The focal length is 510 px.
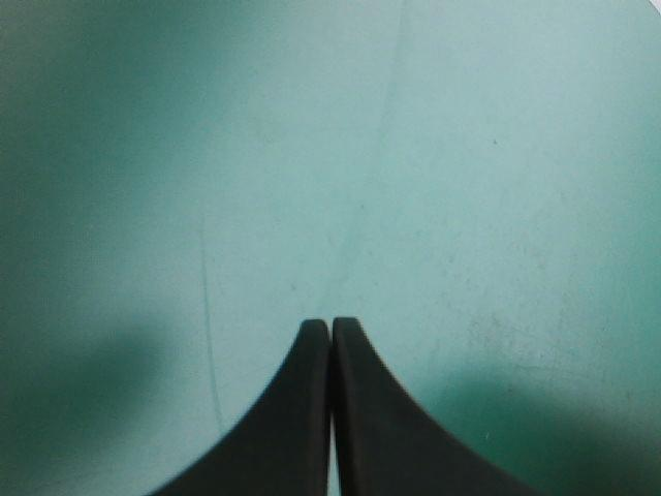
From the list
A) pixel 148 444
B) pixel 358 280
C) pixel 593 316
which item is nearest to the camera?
pixel 148 444

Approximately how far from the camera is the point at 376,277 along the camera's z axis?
0.848 feet

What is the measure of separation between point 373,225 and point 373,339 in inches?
2.26

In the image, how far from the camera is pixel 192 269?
0.209m

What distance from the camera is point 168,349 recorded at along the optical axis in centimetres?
19.8

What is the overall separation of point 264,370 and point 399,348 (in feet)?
0.245

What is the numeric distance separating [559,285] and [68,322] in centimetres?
28.9

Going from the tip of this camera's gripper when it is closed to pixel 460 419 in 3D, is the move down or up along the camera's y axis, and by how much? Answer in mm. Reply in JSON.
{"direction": "down", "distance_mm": 72}

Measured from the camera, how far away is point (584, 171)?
1.246 ft

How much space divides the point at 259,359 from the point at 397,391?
0.141 m

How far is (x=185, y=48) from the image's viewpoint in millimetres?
226

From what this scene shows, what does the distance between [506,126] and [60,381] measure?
0.291 meters

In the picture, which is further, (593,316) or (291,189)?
(593,316)

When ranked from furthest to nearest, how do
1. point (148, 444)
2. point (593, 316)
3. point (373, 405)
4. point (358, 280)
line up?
point (593, 316), point (358, 280), point (148, 444), point (373, 405)

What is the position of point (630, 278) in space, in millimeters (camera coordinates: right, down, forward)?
(227, 42, 385)

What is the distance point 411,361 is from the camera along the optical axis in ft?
0.853

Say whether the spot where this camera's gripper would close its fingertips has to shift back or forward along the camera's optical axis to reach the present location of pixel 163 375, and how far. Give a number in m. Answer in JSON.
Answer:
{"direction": "forward", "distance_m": 0.075}

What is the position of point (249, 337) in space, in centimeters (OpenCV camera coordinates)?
(-3.3, 4.9, 21.6)

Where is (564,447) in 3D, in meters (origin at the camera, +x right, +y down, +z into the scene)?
(0.143, 0.135, 0.310)

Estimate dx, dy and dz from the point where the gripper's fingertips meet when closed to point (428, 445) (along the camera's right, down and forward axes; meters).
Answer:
(0.012, -0.002, -0.051)

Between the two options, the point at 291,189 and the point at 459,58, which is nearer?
the point at 291,189

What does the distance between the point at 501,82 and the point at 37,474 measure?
32.9cm

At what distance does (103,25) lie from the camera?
8.23 inches

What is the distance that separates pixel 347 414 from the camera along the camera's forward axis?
3.11 inches

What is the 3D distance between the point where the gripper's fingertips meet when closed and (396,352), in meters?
0.144

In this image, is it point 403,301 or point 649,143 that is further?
point 649,143

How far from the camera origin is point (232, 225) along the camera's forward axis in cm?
22.2
